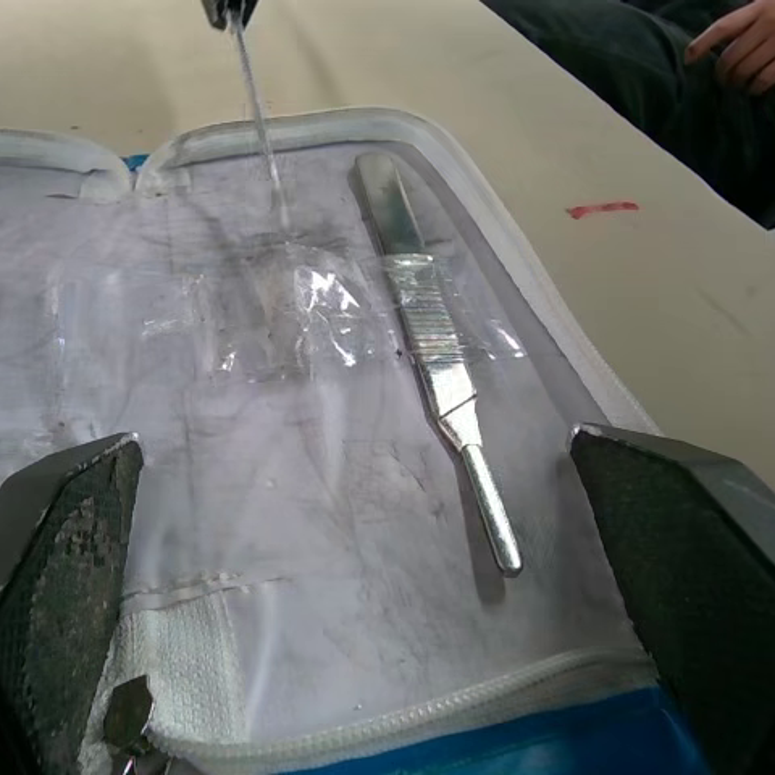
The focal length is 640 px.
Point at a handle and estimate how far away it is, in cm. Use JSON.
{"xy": [493, 509], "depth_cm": 9.6}
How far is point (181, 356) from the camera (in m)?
0.12
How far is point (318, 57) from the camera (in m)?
0.24
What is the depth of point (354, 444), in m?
0.10
